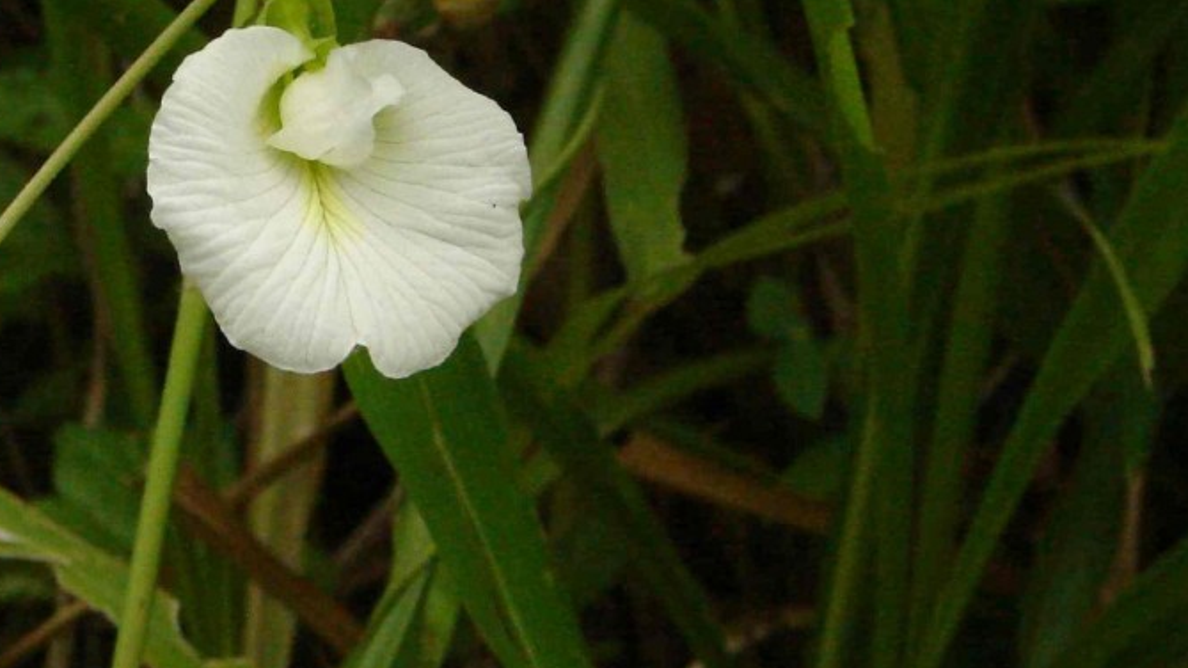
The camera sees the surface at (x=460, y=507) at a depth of 15.5 inches.
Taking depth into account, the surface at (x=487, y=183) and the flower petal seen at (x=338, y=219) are 0.7 inches apart.
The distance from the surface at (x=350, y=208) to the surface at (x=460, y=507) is 3.3 inches.
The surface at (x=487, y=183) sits 12.6 inches from the camera.
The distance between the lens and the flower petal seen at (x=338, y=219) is 12.7 inches.
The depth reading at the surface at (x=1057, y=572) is 18.8 inches.
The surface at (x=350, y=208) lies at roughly 12.7 inches from the camera.
